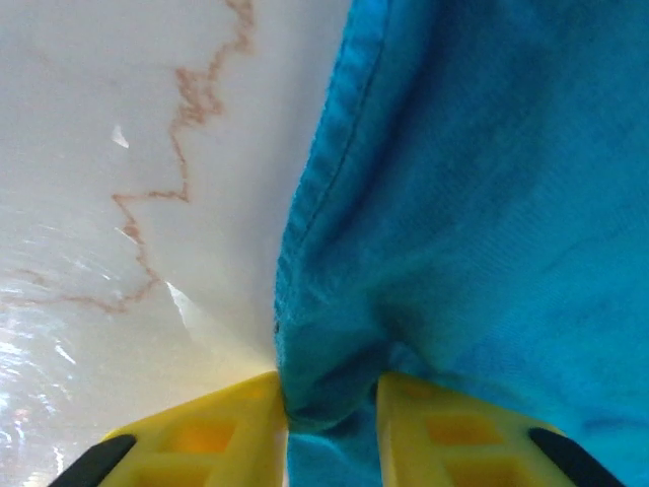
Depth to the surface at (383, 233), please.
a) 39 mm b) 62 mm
b)
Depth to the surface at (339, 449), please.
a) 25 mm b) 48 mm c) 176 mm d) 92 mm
d)
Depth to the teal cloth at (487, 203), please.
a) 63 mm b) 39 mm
a)
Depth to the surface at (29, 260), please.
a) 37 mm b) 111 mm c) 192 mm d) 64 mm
d)
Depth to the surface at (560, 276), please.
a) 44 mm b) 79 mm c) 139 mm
b)
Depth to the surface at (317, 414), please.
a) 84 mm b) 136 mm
a)
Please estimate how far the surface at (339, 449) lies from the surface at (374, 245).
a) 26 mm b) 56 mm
b)
